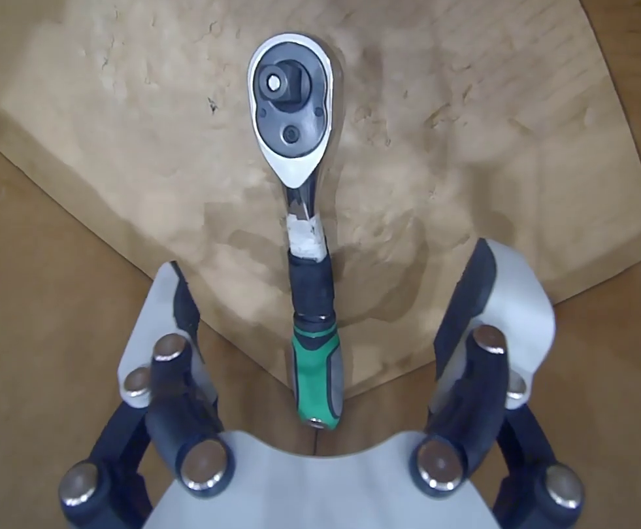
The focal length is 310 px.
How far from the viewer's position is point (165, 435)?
0.226ft

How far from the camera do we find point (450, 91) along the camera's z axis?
114 millimetres

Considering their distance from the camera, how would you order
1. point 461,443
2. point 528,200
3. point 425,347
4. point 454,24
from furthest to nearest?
point 425,347 → point 528,200 → point 454,24 → point 461,443

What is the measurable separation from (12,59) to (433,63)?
168 mm

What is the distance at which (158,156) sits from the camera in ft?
0.454

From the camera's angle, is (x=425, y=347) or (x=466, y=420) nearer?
(x=466, y=420)

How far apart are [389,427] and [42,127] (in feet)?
0.739

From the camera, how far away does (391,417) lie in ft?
0.607

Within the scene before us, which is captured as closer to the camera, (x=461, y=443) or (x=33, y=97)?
(x=461, y=443)

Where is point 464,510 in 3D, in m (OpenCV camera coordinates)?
(0.025, 0.043, 0.055)

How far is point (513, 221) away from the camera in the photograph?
14.1 centimetres

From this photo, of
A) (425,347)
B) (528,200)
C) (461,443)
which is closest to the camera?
(461,443)

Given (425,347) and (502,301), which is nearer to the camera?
(502,301)

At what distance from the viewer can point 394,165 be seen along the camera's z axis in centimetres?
13.2

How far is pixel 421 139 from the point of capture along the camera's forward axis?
12.5cm

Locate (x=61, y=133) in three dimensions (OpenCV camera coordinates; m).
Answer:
(-0.114, -0.056, 0.136)

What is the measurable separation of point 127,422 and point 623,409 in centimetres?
17.6

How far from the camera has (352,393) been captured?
210 millimetres

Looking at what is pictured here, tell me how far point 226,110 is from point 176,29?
0.033 metres

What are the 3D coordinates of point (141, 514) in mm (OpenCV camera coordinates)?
(-39, 54, 72)

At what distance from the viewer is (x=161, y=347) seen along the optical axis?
85 millimetres

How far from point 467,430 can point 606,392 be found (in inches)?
4.50

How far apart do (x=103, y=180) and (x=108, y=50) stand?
5.7 centimetres
